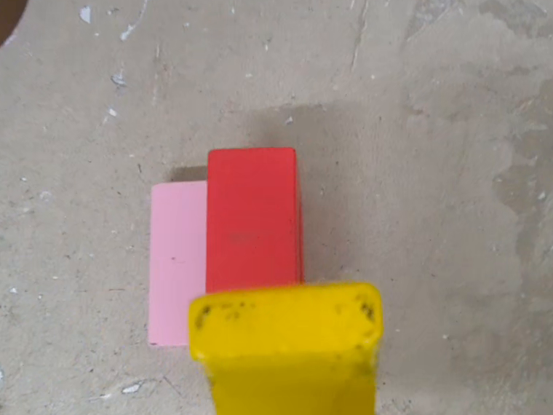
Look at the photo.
Prompt: the depth at the surface at (436, 105), in cm? Digits only.
Response: 21

Prompt: State how much farther from the camera the surface at (29, 53) is than the surface at (312, 271). (Unit: cm) Digits only.
Response: 4

Prompt: Distance from camera: which is greater, the surface at (9, 9) or the surface at (202, 406)?
Response: surface at (9, 9)

Prompt: Guess how far the surface at (92, 323) is from the lens. (Unit: cm) Digits only.
Response: 20

Prompt: Measure how far the surface at (29, 53) and the surface at (436, 105) are from each other. (Unit: cm) Digits only.
Response: 18

Prompt: What distance separates the surface at (20, 254) from the camera, in cm? Digits only.
Response: 21

Prompt: How much distance lies between the surface at (312, 271) and the surface at (20, 254), point to point, in cm? Digits only.
Response: 12

